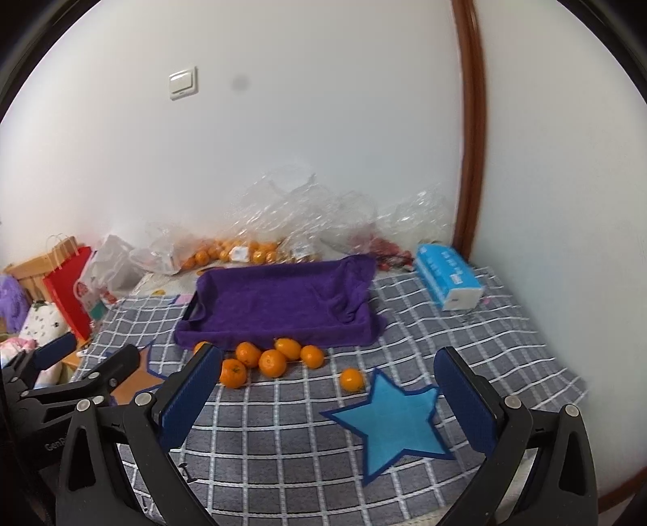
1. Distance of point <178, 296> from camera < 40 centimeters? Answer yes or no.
No.
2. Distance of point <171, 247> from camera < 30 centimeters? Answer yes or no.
No.
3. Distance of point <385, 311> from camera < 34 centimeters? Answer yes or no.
No.
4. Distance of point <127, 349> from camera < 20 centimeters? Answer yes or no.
Yes.
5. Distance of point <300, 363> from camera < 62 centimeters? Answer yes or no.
Yes.
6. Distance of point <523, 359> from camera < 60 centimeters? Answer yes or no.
Yes.
